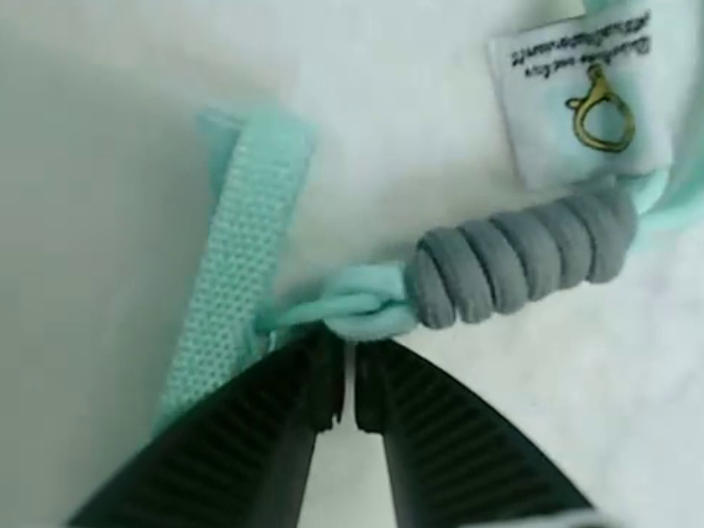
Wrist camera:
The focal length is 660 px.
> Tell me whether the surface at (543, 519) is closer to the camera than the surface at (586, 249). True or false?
true
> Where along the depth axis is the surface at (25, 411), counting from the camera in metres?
0.133 m
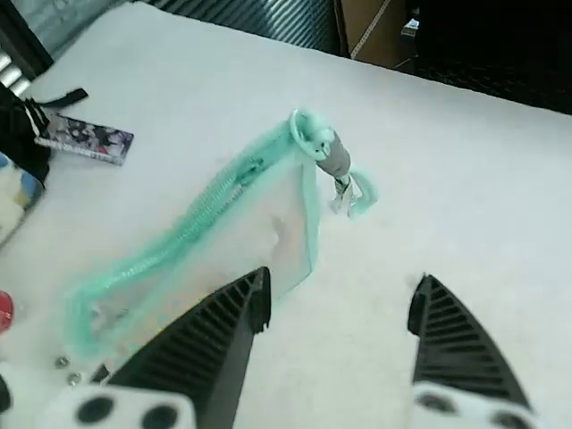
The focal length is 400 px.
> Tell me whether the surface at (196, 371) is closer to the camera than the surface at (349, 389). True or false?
true
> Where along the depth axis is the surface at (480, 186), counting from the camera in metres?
0.403 m
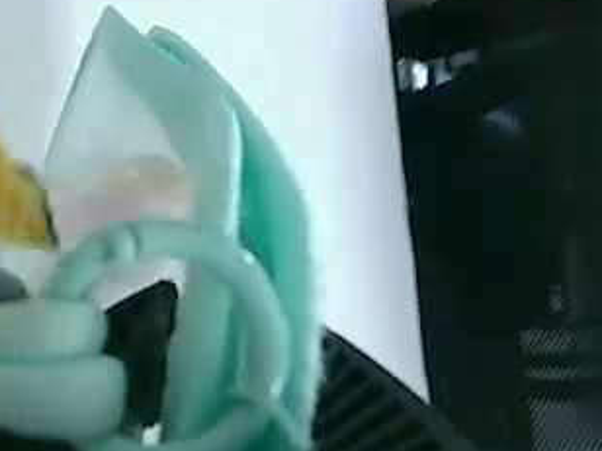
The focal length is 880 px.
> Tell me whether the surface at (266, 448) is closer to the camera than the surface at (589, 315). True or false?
true
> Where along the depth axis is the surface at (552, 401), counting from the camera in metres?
0.578 m
